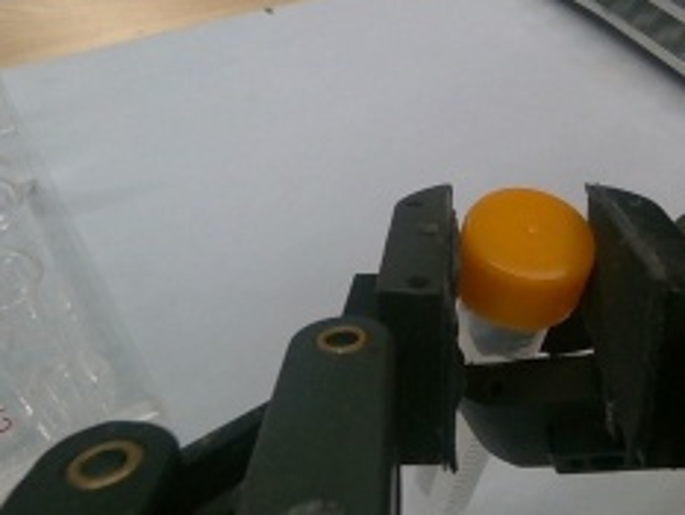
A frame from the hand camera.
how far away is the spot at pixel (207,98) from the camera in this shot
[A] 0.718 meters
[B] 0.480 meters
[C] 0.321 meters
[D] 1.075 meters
C
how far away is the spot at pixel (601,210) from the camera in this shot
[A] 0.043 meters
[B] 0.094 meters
B
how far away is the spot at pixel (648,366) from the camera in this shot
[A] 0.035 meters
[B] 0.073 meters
B
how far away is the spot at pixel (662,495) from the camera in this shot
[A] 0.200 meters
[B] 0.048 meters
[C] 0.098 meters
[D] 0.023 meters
A
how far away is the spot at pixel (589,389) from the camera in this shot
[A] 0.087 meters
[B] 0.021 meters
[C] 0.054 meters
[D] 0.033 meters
A
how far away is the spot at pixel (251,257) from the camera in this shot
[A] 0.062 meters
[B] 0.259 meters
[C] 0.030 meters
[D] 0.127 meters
B
